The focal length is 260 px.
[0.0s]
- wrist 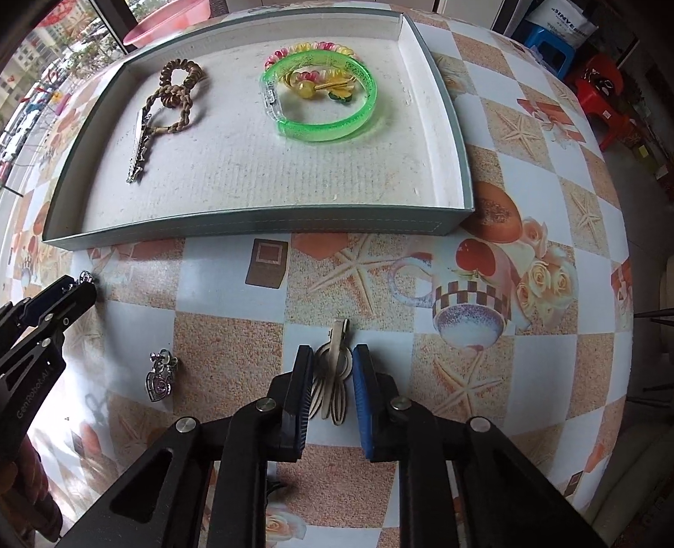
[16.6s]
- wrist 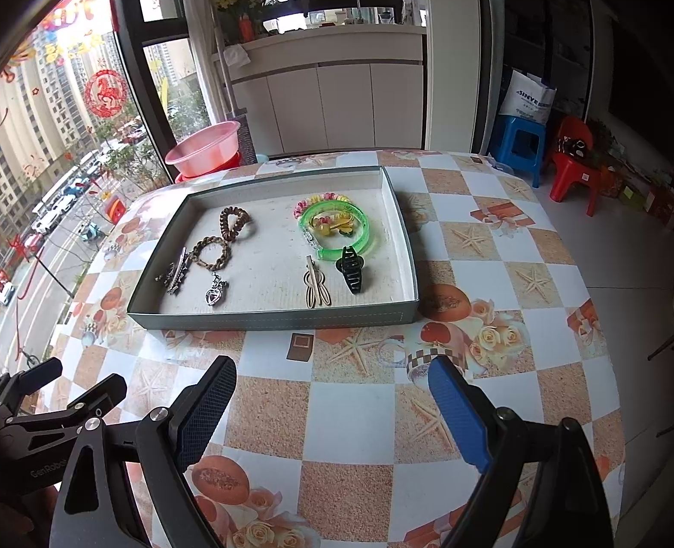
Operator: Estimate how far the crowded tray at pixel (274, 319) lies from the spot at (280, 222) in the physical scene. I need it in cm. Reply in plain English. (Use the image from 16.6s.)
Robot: 14.9 cm or so.
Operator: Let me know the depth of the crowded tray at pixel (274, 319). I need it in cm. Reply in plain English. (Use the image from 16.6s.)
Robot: 21.1 cm or so.
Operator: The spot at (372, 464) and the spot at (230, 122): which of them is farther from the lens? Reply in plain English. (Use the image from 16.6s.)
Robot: the spot at (230, 122)
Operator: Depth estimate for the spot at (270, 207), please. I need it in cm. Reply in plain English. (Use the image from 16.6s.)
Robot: Looks like 34.2 cm.
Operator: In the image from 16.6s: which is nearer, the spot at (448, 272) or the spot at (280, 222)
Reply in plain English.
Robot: The spot at (448, 272), by the look of it.
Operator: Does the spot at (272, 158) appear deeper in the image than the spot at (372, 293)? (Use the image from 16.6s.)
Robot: Yes.
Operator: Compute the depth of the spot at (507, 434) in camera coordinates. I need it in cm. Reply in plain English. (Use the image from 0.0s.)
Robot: 11.6 cm, roughly.
